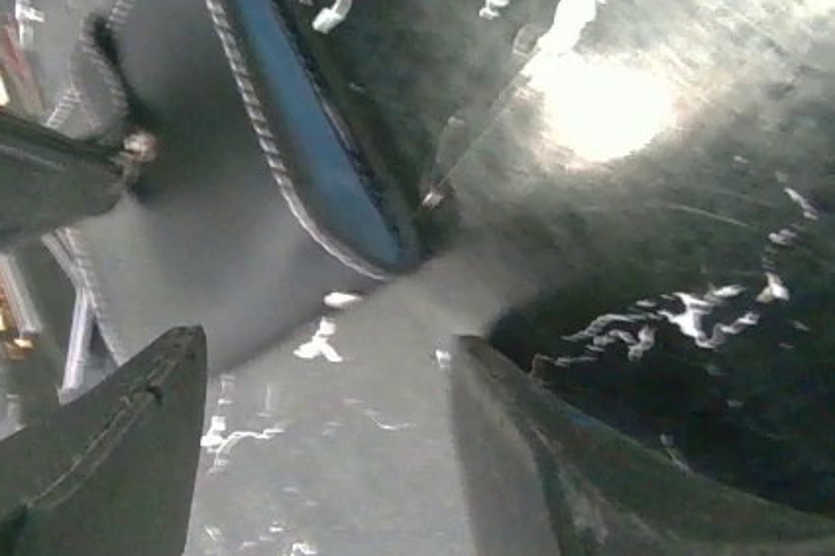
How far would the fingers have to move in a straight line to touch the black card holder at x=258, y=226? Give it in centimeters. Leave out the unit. 3
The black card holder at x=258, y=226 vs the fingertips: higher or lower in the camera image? higher
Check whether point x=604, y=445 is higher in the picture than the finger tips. no
